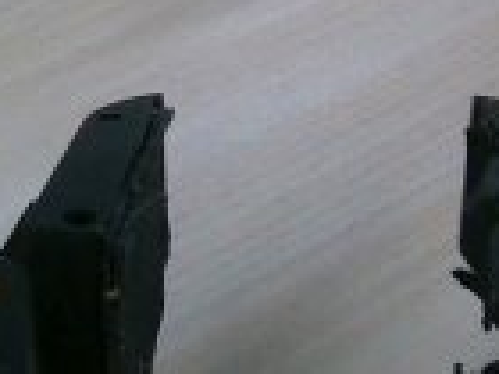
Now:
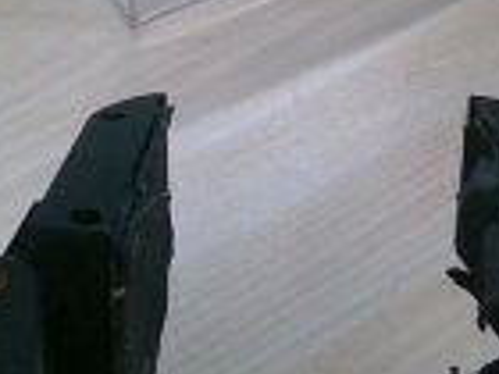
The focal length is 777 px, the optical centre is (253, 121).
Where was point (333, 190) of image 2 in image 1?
[394, 74]
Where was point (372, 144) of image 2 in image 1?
[434, 29]
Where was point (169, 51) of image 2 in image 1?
out of view
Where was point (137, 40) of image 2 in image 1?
out of view
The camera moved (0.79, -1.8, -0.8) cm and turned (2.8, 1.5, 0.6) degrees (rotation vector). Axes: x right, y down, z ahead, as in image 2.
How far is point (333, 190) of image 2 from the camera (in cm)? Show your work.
Match in image 1: (394, 74)
Lens distortion: small
With the camera's turn undone = (394, 74) rotated by (-2.8, -1.5, -0.6) degrees = (373, 111)
Disparity in y = 111 - 190 = -79 px
Pixels from centre = 111 - 121 = -10 px
Depth = (focal length * move down - pixels from centre * move ahead) / disparity = (777 * (-1.8) - (-10) * (-0.8)) / (-79) = (-1398.6 - 8) / (-79) = -1406.6 / (-79) = 17.8 cm
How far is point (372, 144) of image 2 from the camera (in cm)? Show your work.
Match in image 1: (434, 29)
Lens distortion: small
With the camera's turn undone = (434, 29) rotated by (-2.8, -1.5, -0.6) degrees = (411, 66)
Disparity in y = 66 - 144 = -78 px
Pixels from centre = 66 - 121 = -55 px
Depth = (focal length * move down - pixels from centre * move ahead) / disparity = (777 * (-1.8) - (-55) * (-0.8)) / (-78) = (-1398.6 - 44) / (-78) = -1442.6 / (-78) = 18.5 cm
